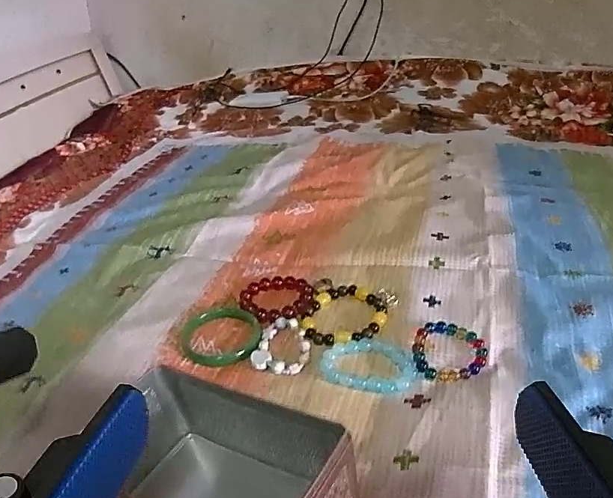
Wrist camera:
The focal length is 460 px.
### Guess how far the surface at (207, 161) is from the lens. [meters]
0.860 m

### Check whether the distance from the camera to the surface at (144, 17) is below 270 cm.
Yes

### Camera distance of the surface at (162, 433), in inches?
11.4 in

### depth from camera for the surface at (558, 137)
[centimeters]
75.5 cm

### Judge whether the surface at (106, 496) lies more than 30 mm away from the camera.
Yes

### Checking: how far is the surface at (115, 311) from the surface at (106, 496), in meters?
0.413 m

